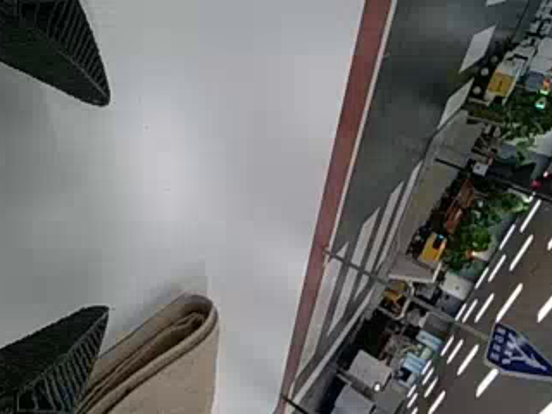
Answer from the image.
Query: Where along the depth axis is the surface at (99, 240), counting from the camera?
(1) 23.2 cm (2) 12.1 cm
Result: 1
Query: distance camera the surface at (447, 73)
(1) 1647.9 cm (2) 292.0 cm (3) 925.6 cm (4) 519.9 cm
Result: 4
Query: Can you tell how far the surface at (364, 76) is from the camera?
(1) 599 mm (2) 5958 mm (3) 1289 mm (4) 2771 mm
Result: 4
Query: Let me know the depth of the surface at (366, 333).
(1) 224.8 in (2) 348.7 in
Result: 2
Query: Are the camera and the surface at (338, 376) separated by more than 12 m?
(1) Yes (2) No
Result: 2
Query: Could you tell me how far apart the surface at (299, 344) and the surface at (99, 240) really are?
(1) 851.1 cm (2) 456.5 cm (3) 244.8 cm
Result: 2
